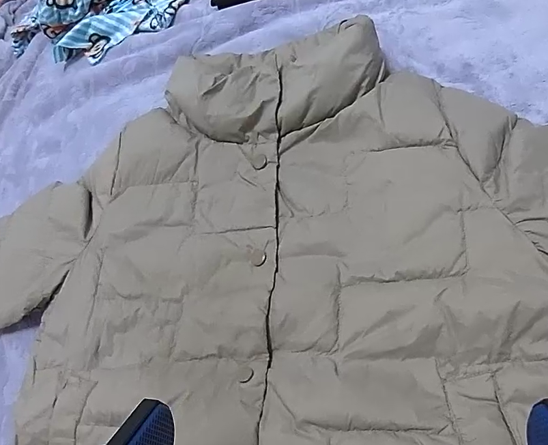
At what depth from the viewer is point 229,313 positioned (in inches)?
13.80

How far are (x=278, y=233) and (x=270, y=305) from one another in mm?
70

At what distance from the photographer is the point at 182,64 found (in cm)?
47.3

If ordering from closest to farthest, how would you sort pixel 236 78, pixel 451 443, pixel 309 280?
pixel 451 443
pixel 309 280
pixel 236 78

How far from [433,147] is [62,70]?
2.169 feet

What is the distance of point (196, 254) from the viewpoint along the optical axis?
39.4cm

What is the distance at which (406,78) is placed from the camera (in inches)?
15.55

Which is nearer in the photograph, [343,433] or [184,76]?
[343,433]

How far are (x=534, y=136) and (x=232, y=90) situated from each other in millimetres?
298

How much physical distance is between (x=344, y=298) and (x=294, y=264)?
0.182 ft

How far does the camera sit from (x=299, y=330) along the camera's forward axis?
1.064 ft

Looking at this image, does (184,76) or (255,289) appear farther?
(184,76)

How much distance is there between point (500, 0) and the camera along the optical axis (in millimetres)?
462

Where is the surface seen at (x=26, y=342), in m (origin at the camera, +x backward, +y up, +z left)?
(-0.436, -0.129, 0.307)

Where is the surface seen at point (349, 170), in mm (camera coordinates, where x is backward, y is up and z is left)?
(-381, 48, -68)

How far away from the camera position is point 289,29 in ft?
1.724

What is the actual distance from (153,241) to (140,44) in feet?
1.226

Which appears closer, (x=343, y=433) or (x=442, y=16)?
(x=343, y=433)

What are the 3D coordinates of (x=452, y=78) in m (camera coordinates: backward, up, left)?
(-0.418, 0.165, -0.188)

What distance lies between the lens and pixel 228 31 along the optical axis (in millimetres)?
561

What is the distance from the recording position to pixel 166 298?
0.381 m

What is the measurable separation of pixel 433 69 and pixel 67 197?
449 millimetres

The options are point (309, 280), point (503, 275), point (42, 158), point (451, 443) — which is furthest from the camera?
point (42, 158)
